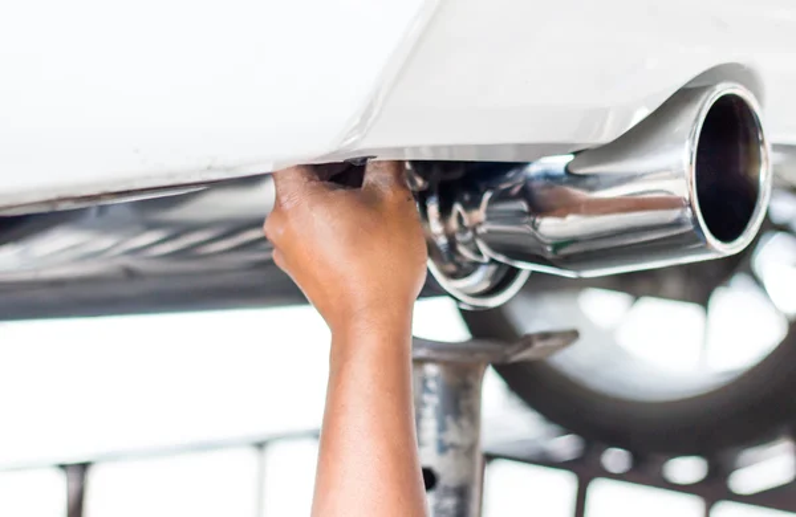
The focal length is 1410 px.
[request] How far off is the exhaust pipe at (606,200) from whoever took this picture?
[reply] 864 millimeters
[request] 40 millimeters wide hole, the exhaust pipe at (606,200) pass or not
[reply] no
